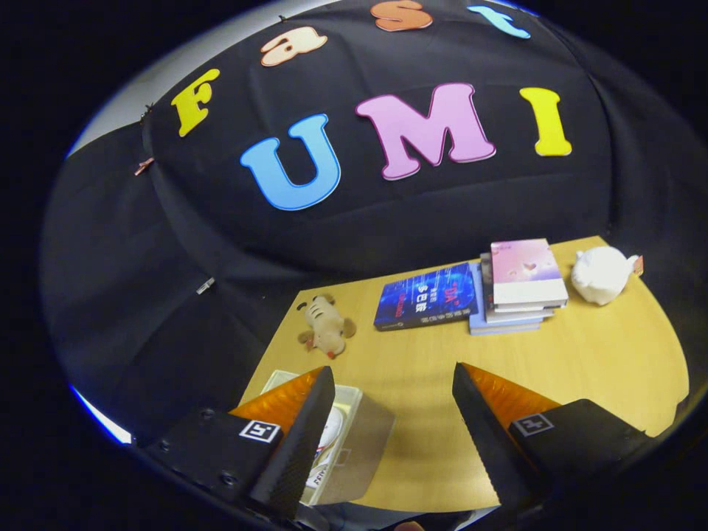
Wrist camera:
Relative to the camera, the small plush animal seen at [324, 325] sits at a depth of 63.7 cm.
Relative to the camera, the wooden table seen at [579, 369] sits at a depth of 25.9 cm.
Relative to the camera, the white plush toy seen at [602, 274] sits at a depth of 30.6 cm.
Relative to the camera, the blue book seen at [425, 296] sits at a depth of 58.4 cm.
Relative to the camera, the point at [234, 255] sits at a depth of 102.7 cm.
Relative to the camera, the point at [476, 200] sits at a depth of 65.9 cm.
